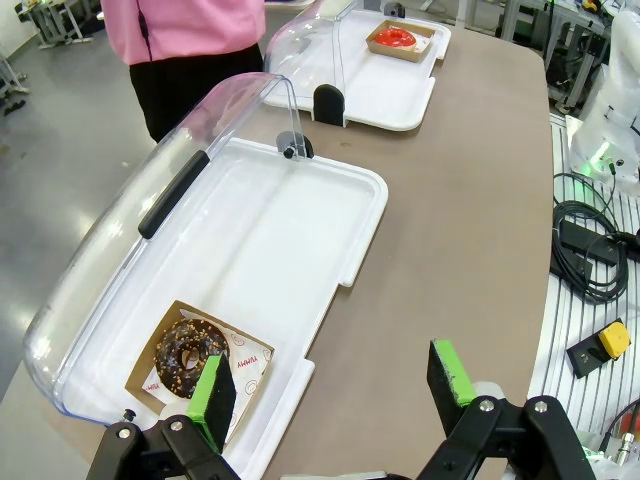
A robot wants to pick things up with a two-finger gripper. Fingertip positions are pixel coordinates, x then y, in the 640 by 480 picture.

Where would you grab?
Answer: [[158, 185], [194, 200]]

